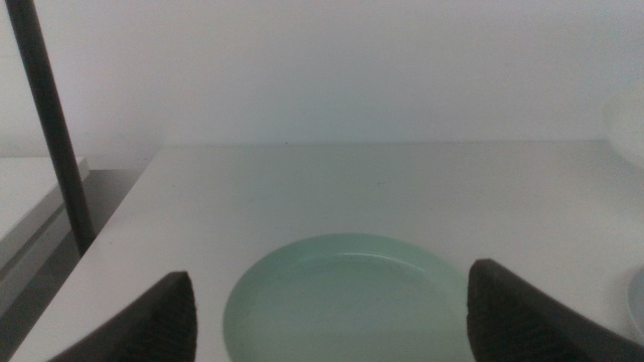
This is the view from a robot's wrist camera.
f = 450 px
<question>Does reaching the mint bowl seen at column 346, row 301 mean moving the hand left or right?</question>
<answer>Right.</answer>
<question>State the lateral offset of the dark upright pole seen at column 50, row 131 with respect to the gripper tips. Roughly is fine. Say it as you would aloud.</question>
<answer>Left: twenty-three centimetres.</answer>
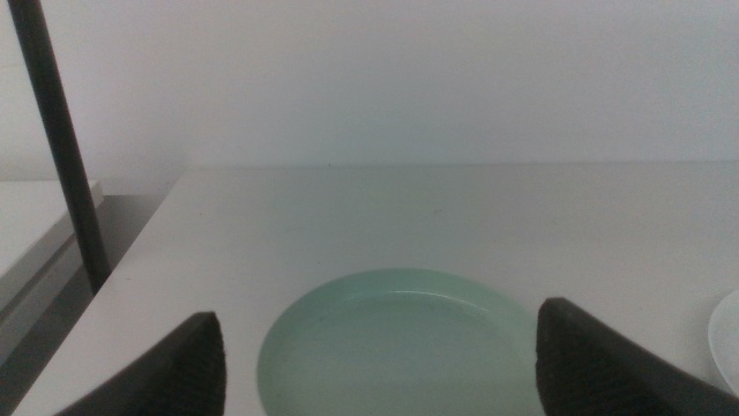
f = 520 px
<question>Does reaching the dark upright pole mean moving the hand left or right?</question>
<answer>Left.</answer>
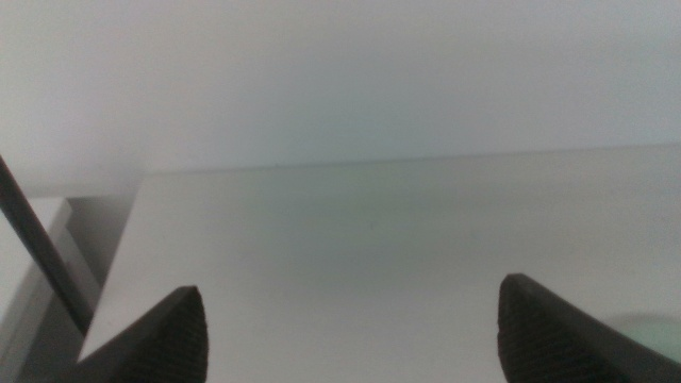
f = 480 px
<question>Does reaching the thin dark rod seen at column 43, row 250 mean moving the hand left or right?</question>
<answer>Left.</answer>
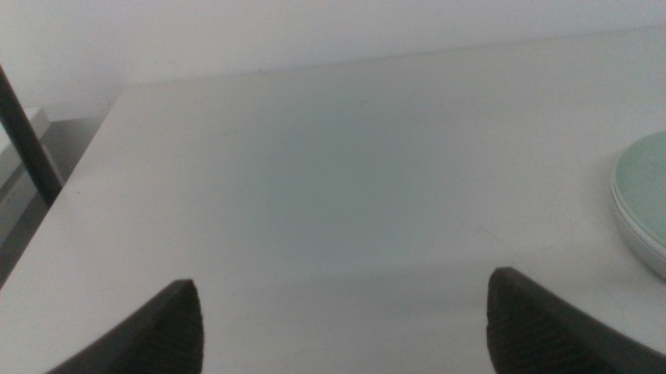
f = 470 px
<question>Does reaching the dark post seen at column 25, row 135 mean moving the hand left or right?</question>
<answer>Left.</answer>
